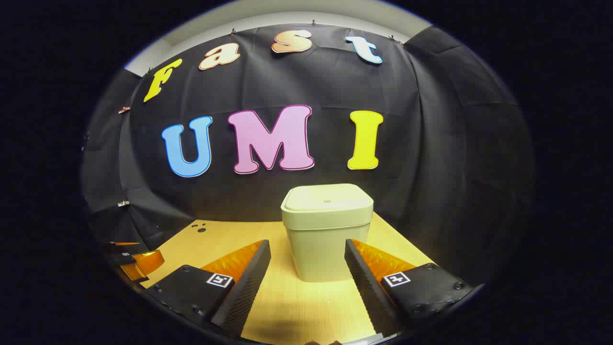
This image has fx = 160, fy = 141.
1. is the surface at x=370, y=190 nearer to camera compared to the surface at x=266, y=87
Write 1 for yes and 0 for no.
0
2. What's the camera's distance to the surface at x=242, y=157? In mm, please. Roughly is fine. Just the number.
599
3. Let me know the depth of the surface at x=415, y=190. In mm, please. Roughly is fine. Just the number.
669
